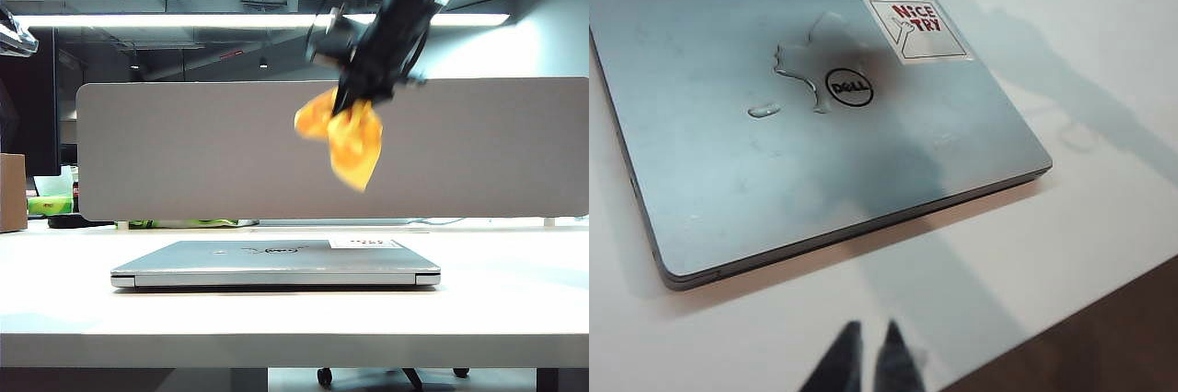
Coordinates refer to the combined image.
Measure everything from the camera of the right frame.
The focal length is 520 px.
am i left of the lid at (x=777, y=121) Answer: No.
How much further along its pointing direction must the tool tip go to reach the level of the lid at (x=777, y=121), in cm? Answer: Around 25.6 centimeters.
